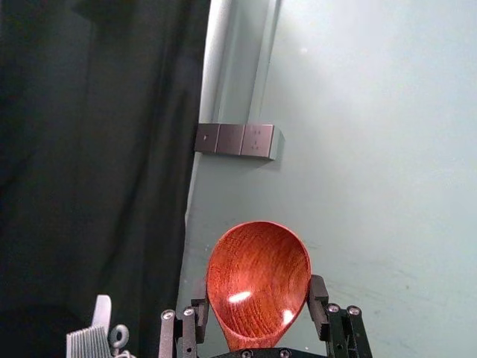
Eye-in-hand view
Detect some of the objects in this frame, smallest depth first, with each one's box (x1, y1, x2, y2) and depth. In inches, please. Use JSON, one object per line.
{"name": "black curtain", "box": [0, 0, 209, 358], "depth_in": 29.3}
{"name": "wall socket panel", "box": [195, 124, 282, 160], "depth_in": 30.2}

